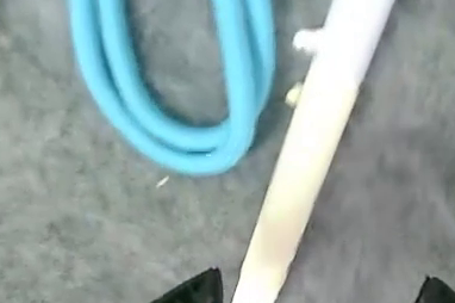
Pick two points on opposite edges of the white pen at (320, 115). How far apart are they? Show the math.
Actual span: about 1.3 cm
Edges: (296, 106), (346, 125)
Apparent span = sqrt((346 - 296)^2 + (125 - 106)^2) = 53 px
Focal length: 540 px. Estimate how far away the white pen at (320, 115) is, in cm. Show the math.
Depth = focal length * actual span / apparent span = 540 * 1.3 / 53 = 13.2 cm
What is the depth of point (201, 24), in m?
0.122
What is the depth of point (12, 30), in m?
0.124
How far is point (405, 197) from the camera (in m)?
0.140
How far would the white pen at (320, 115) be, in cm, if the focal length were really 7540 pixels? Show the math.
Depth = focal length * actual span / apparent span = 7540 * 1.3 / 53 = 184.9 cm
